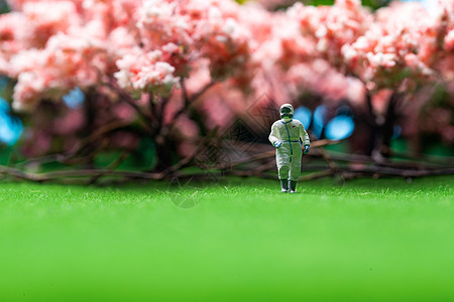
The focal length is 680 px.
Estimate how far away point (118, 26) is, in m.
0.20
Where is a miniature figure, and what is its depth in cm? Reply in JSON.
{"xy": [289, 147], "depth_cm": 16.0}
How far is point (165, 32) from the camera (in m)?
0.18
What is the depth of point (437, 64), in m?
0.18
